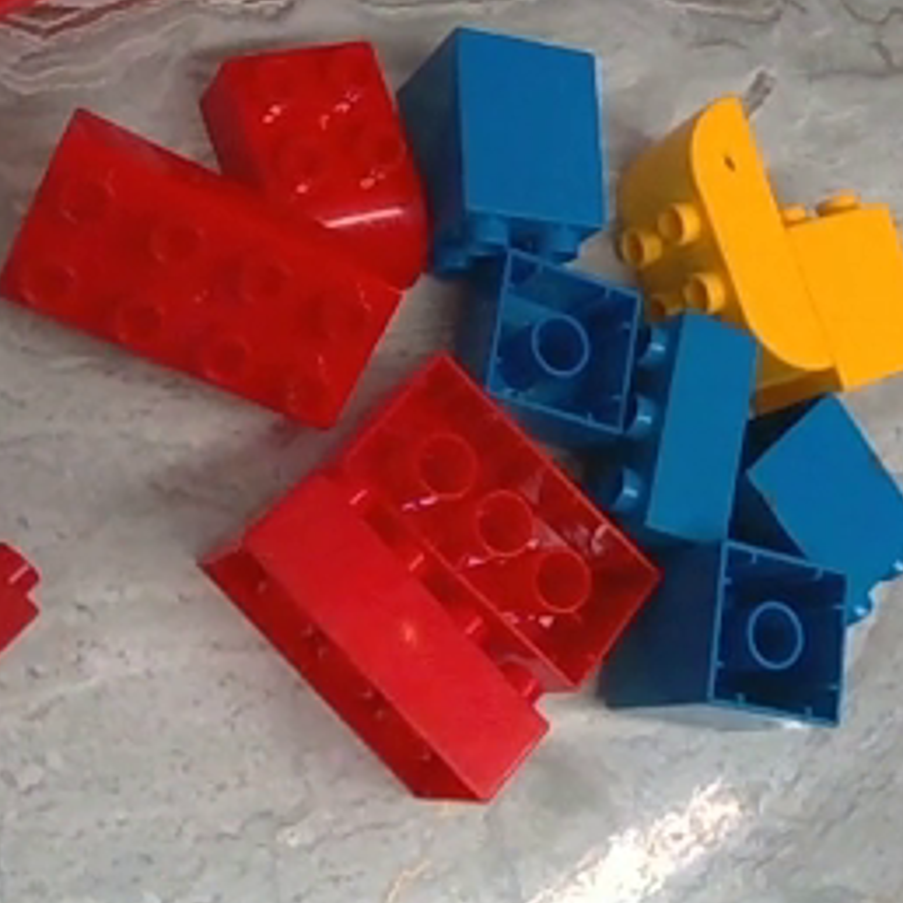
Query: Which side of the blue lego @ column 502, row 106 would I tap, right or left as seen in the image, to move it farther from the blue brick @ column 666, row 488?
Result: right
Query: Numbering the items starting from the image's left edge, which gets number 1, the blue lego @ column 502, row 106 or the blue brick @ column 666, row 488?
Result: the blue lego
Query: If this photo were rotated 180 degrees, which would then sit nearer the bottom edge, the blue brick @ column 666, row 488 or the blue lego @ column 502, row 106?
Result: the blue lego
